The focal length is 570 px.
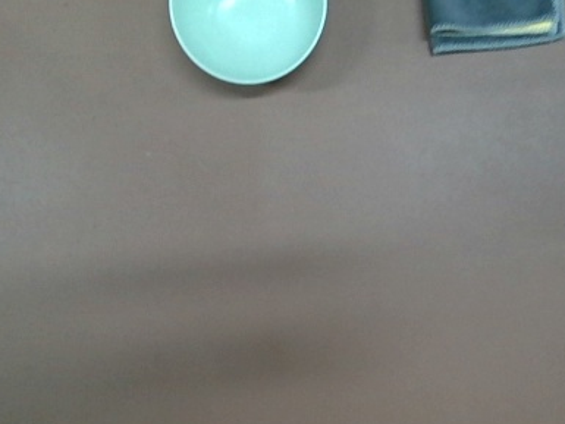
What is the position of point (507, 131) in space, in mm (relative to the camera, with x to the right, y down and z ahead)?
(209, -75, 519)

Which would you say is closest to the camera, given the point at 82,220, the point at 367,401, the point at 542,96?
the point at 542,96

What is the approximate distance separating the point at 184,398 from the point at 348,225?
243 mm

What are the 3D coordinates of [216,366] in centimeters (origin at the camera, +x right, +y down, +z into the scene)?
(-6.6, 15.5, 56.8)

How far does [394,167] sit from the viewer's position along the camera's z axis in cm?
53.6

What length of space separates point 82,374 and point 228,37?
1.200 ft

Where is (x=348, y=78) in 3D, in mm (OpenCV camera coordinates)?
(63, -124, 540)

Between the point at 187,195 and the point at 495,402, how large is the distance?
364 millimetres

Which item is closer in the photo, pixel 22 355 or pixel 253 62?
pixel 253 62

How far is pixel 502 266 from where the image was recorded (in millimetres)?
523

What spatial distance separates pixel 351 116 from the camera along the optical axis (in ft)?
1.773

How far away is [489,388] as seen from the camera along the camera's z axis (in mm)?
528

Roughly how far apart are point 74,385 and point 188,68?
34.1 centimetres

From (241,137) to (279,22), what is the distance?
0.110 metres

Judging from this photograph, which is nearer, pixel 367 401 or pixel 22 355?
pixel 367 401

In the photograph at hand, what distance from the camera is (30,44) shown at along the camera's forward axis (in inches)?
23.01

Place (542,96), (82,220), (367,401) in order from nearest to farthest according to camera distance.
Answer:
1. (542,96)
2. (367,401)
3. (82,220)

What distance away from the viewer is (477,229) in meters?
0.526

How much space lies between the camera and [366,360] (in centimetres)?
54.6

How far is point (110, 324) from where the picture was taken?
1.913ft

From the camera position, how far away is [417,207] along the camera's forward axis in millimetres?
534

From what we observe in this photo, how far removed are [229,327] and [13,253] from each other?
0.232 m

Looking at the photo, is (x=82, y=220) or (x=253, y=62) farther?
(x=82, y=220)
